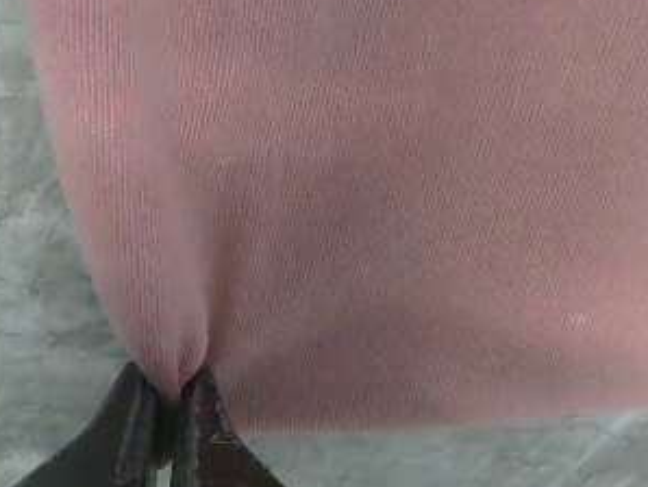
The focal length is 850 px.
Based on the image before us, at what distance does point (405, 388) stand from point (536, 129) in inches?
2.05

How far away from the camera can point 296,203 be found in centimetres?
13.7

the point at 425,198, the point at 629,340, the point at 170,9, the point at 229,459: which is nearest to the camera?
the point at 229,459

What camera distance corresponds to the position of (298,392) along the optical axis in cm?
15.4

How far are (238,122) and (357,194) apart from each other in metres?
0.023

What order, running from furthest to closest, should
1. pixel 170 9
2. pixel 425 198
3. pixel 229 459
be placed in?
pixel 425 198 → pixel 170 9 → pixel 229 459

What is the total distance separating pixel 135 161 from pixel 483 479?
0.345 feet

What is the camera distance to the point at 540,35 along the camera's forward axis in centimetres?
13.2

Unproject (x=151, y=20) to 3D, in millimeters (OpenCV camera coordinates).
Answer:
(-24, -31, 118)

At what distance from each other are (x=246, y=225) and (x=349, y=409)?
4.4 cm

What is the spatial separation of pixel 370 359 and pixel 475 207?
0.108 feet

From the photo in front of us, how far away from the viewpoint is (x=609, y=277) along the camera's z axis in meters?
0.154

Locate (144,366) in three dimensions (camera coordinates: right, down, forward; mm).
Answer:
(-30, 21, 140)

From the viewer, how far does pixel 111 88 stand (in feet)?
0.391

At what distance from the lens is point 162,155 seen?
126 mm

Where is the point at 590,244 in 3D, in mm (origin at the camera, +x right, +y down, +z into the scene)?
(44, 0, 150)

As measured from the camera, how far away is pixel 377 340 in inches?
5.98

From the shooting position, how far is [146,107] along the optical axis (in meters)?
0.122

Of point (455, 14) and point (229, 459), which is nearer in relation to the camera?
point (229, 459)

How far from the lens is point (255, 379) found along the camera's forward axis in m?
0.150

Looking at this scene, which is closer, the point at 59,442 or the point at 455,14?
the point at 455,14

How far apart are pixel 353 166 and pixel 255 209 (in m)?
0.017
